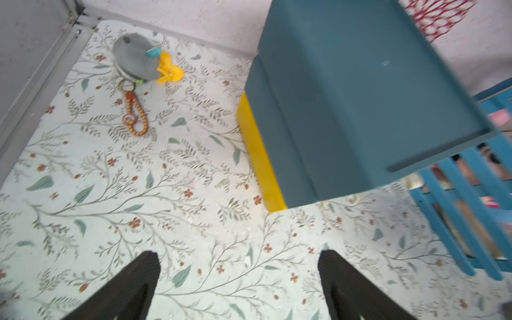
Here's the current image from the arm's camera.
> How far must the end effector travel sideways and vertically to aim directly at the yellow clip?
left by 14.7 centimeters, up by 6.7 centimeters
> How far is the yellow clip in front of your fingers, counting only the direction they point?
about 35.1 centimeters
